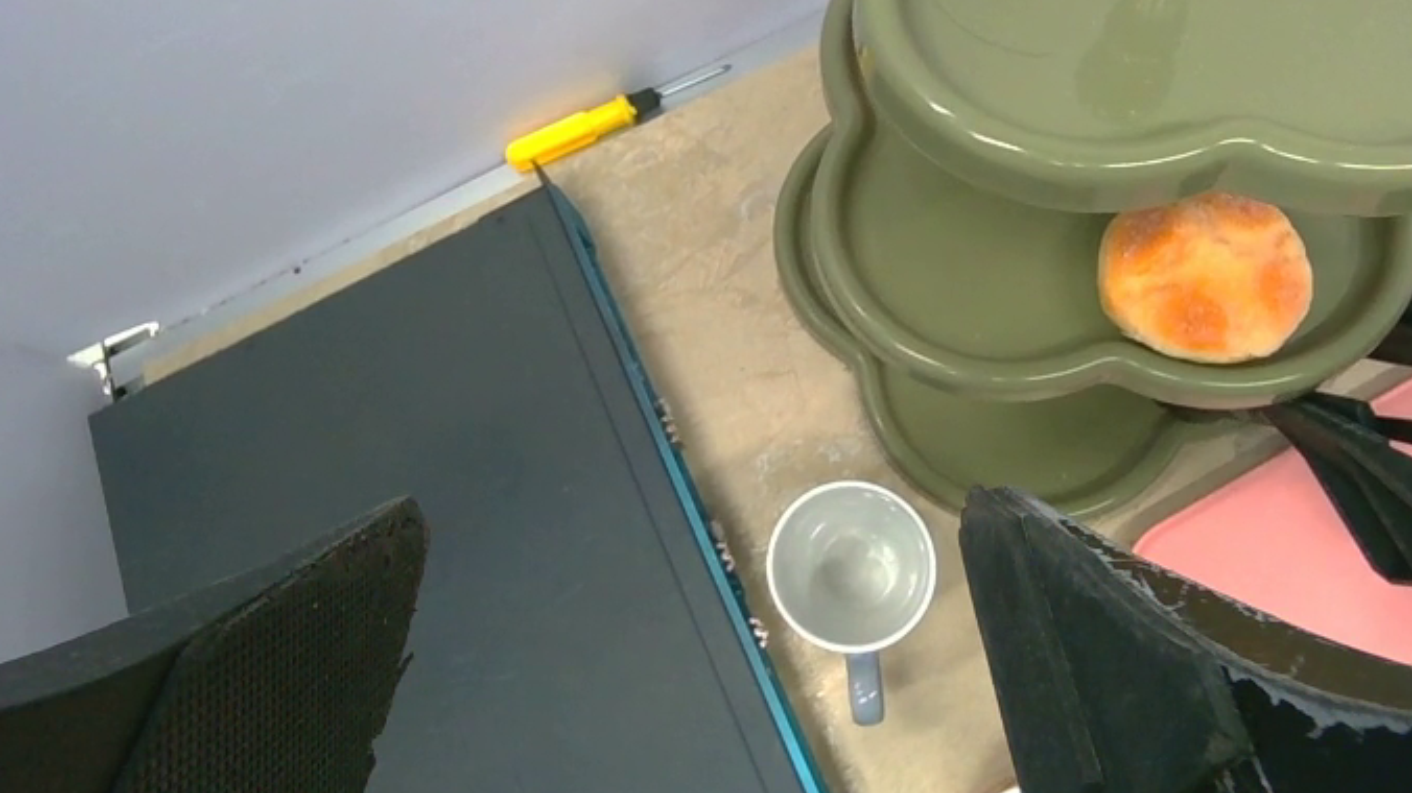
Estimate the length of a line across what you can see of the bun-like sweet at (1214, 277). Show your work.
Real size ≈ 6.7 cm
Edges: (1099, 277), (1310, 277)
Apparent size = 1310 − 1099 = 211 px
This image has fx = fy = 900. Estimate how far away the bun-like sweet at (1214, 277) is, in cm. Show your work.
Distance from the camera = focal length × real size / apparent size = 900 × 6.7 / 211 = 28.6 cm
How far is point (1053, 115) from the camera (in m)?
0.223
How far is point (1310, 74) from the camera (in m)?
0.221
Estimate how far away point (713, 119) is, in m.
0.528
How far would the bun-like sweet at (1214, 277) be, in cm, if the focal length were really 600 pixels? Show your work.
Distance from the camera = focal length × real size / apparent size = 600 × 6.7 / 211 = 19.1 cm
